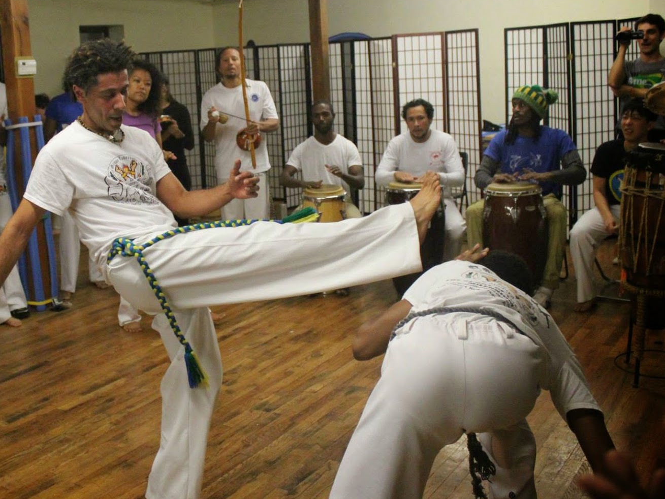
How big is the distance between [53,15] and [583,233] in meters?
6.90

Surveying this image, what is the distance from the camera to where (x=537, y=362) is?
7.24ft

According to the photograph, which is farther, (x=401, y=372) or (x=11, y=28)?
(x=11, y=28)

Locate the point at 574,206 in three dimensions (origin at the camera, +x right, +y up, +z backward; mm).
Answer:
(1927, 341, -6662)

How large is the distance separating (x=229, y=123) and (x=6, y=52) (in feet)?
5.22

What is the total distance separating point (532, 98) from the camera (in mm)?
5429

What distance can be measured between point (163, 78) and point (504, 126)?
12.9 feet

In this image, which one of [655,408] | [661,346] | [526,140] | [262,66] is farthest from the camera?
[262,66]

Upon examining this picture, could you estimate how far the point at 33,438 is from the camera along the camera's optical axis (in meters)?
3.71

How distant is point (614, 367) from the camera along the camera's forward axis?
4.27 m

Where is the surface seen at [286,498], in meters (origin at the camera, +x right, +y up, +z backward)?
(-0.17, -0.94, -3.14)

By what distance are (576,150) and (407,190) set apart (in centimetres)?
120

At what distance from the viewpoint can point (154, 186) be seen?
3092 mm

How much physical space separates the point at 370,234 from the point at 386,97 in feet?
18.0

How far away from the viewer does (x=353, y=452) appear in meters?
2.14

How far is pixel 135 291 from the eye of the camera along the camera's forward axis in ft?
8.90

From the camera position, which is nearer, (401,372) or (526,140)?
(401,372)

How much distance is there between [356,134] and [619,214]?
141 inches

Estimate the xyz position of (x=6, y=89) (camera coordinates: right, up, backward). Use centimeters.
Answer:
(-211, 104, -544)

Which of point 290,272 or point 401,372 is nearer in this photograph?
point 401,372

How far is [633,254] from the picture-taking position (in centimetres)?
405

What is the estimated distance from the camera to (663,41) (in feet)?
23.0

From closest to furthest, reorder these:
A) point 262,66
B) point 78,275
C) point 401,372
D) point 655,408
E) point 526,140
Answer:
point 401,372
point 655,408
point 526,140
point 78,275
point 262,66
